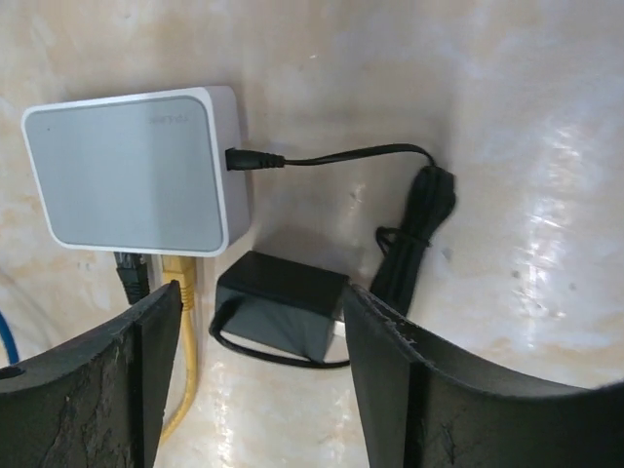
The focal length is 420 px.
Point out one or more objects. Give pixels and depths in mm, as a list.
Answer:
- white box (132, 166): 175 mm

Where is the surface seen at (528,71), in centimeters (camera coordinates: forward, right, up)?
(14.6, 7.1, 5.4)

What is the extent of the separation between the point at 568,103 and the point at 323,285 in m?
0.106

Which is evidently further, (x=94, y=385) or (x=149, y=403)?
(x=149, y=403)

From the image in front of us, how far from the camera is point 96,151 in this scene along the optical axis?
6.97 inches

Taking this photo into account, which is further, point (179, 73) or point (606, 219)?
point (179, 73)

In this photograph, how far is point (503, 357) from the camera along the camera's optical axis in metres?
0.182

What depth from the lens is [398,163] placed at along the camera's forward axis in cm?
16.7

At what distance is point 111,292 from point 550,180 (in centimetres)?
22.0

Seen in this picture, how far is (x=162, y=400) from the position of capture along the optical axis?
0.390 feet

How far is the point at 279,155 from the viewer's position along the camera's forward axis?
178 millimetres

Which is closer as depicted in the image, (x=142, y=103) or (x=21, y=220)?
(x=142, y=103)

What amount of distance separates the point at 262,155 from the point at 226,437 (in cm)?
17.4

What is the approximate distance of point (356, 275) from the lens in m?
0.187

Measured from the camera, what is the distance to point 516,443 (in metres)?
0.055

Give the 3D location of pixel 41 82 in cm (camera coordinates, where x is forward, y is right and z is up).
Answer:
(19.9, -13.7, 7.7)

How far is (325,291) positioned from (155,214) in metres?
0.081

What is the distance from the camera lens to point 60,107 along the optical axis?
0.573ft
